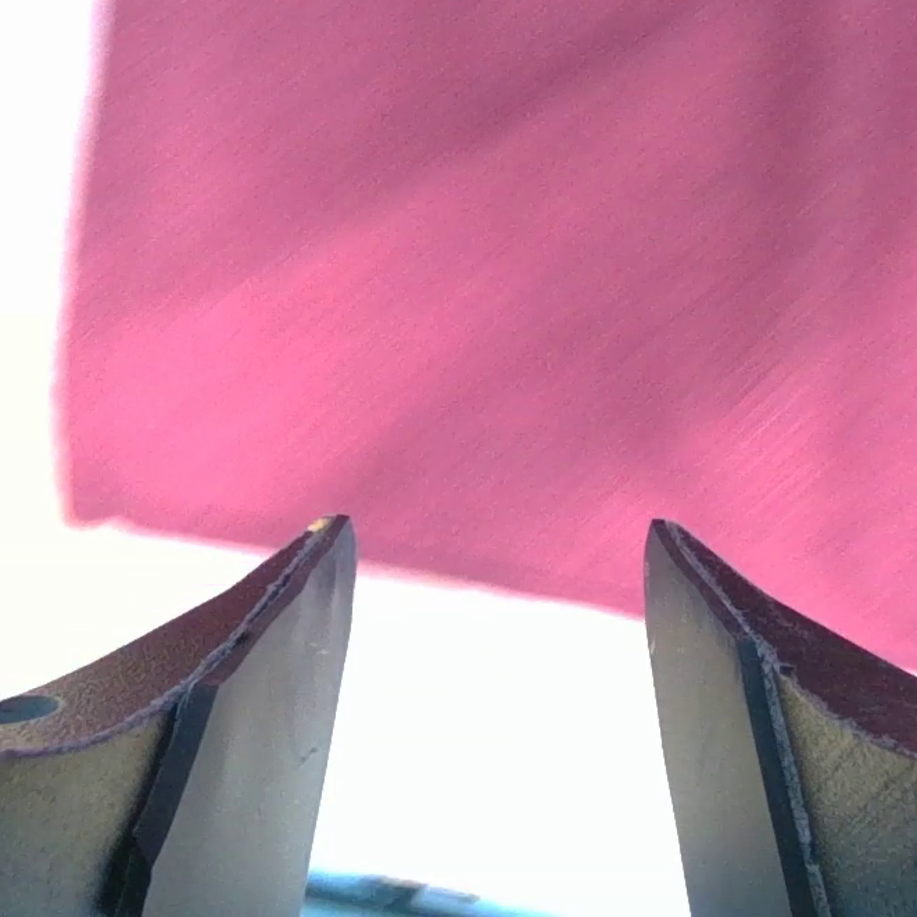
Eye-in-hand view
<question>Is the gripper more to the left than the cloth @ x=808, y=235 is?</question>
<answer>yep</answer>
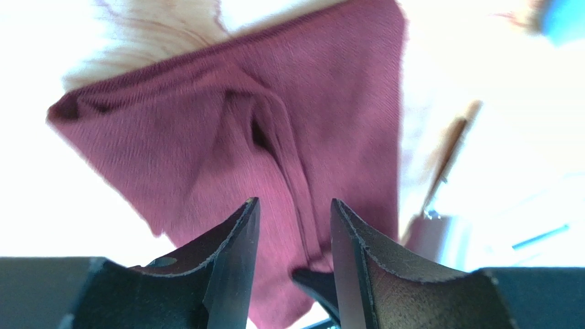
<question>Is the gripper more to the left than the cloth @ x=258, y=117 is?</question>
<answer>nope</answer>
